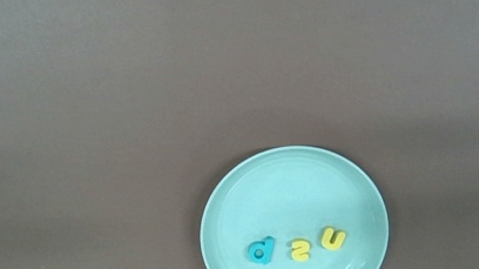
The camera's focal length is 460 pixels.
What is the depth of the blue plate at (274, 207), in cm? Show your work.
Physical size ~ 19.7 cm
Opposite edges: (201, 233), (388, 233)
Size in the image = 388 - 201 = 187 px
Distance from the camera = focal length * physical size / size in the image = 460 * 19.7 / 187 = 48.5 cm
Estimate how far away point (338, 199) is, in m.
0.49
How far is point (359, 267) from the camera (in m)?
0.50
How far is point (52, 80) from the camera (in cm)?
45.5
